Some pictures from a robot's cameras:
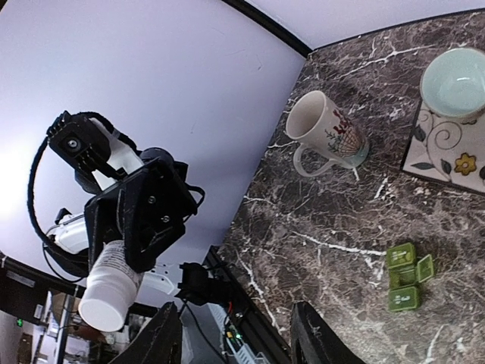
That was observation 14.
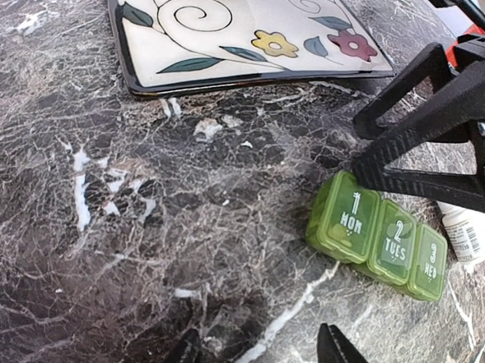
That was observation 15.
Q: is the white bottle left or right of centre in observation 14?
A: left
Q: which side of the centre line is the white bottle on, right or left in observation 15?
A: right
